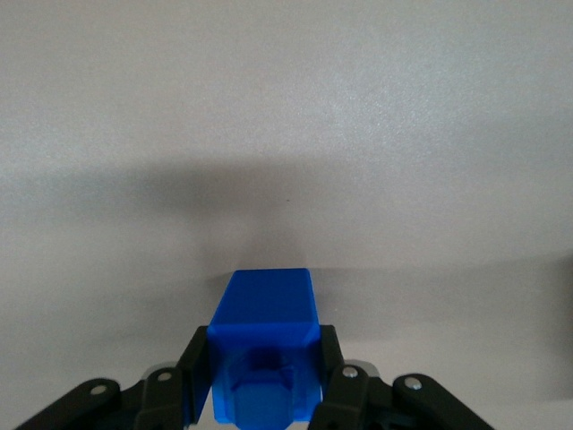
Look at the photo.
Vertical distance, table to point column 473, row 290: 0 millimetres.
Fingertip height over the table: 55 millimetres.
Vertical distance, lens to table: 198 millimetres.
